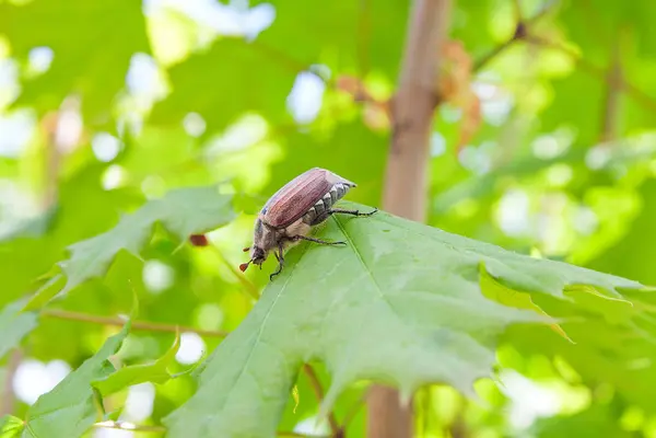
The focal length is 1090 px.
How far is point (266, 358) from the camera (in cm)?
22.2
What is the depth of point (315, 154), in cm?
40.4
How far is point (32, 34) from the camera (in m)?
0.40
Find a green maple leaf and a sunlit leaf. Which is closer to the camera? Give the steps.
Green maple leaf: pixel (138, 232), depth ≈ 27.2 cm
Sunlit leaf: pixel (372, 321), depth ≈ 21.1 cm
Depths: 21.1 < 27.2
Closer to the camera: sunlit leaf
